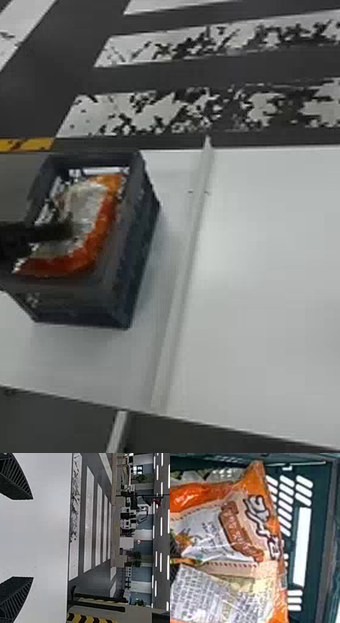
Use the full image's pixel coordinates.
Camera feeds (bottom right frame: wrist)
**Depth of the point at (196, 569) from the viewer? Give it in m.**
0.230

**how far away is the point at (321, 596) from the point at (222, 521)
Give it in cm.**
14.8

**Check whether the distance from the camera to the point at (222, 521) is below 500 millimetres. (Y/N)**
Y

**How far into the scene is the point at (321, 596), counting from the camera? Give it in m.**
0.312

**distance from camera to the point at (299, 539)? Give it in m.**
0.380

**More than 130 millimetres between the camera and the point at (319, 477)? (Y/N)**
Y

